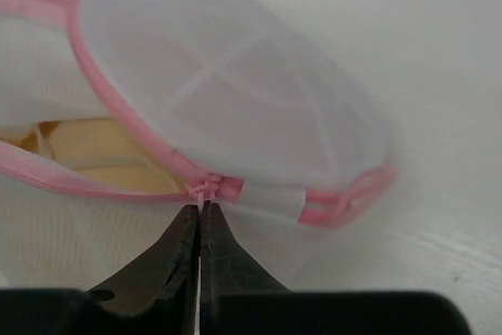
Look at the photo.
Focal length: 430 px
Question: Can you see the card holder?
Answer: no

Question: What's the forward offset of the laundry bag @ (x=226, y=90) from the fingertips along the tool axis (mm)?
Answer: 91

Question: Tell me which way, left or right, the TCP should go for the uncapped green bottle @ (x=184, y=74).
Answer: not visible

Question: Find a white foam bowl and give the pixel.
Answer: no white foam bowl visible

